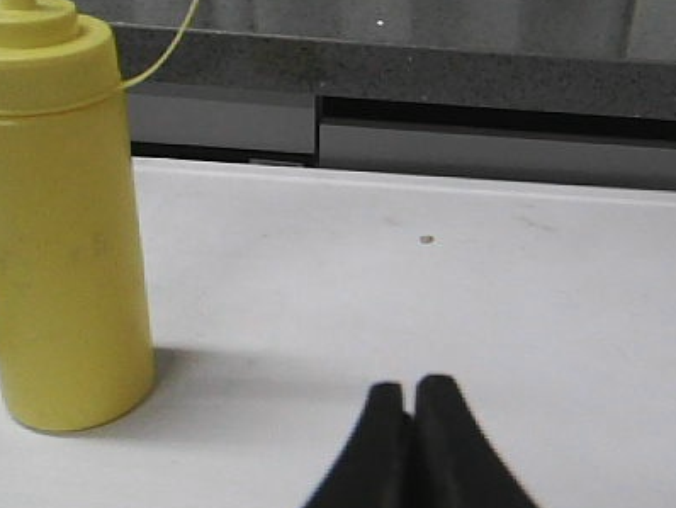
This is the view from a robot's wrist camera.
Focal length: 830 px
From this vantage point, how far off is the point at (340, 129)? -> ~592 mm
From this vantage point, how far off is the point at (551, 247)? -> ~505 mm
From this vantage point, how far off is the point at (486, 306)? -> ~449 mm
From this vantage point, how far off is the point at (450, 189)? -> ~573 mm
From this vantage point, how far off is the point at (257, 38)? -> ~548 mm
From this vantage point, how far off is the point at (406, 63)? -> ~542 mm
